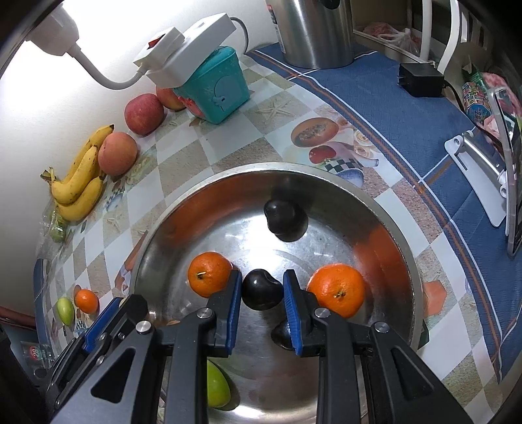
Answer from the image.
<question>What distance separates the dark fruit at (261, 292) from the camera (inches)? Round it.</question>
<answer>4 inches</answer>
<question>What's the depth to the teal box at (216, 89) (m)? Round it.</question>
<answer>0.19 meters</answer>
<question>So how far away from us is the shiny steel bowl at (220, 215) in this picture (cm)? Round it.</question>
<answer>18 centimeters</answer>
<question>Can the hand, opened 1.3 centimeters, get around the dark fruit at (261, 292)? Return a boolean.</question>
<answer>false</answer>
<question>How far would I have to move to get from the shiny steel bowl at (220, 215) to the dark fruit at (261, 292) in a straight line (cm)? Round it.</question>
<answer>9 centimeters</answer>
